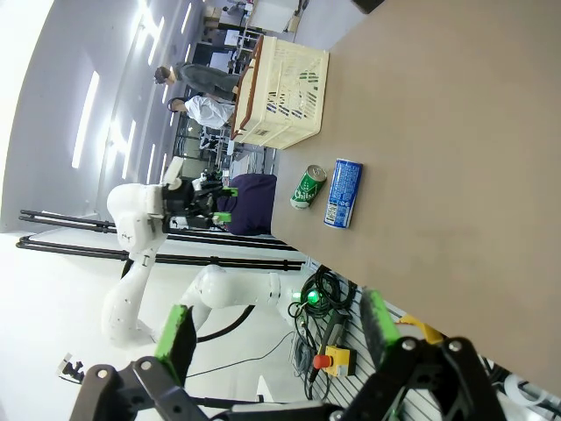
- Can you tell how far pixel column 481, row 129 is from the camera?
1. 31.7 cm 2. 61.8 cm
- 1
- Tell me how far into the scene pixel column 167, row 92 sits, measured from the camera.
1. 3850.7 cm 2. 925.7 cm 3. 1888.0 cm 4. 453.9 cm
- 4
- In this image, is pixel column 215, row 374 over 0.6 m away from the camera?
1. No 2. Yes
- 2
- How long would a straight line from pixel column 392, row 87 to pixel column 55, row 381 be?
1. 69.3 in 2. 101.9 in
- 1
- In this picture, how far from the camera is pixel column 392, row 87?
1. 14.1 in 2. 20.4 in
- 2
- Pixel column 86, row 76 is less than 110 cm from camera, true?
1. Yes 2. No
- 2
